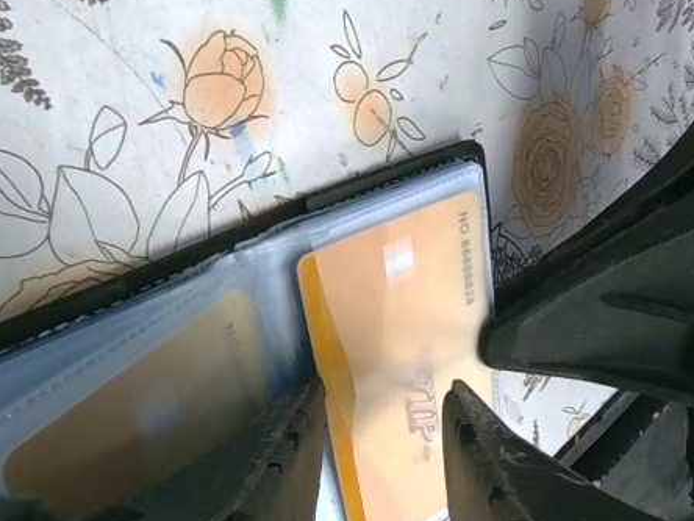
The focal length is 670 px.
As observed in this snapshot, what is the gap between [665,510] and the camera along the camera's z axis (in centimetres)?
33.1

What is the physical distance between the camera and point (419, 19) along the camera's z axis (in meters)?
0.16

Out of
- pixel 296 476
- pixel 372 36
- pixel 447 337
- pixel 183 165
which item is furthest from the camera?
pixel 447 337

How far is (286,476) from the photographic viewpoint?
0.10 metres

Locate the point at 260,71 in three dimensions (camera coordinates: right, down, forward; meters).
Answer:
(-0.017, -0.036, 0.134)

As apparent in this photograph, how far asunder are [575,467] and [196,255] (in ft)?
0.66

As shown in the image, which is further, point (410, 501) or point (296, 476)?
point (410, 501)

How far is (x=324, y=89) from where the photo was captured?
0.14m

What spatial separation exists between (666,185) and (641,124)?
0.261ft

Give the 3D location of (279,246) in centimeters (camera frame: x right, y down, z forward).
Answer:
(-1.3, -0.3, 13.6)

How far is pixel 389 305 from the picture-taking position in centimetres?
15.7

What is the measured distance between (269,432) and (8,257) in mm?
49

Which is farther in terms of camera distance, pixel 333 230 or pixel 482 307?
pixel 482 307

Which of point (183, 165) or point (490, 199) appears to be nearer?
point (183, 165)

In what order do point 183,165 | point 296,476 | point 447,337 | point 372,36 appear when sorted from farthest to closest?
point 447,337 → point 372,36 → point 183,165 → point 296,476

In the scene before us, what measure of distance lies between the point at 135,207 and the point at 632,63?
7.39 inches

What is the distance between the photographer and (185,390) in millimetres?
127

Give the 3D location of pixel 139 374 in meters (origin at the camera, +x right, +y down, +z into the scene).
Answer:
(-0.037, 0.020, 0.120)

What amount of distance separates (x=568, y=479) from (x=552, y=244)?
14.0cm

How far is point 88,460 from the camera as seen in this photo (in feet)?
0.38

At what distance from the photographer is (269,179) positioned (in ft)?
0.46

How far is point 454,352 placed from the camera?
0.576 ft
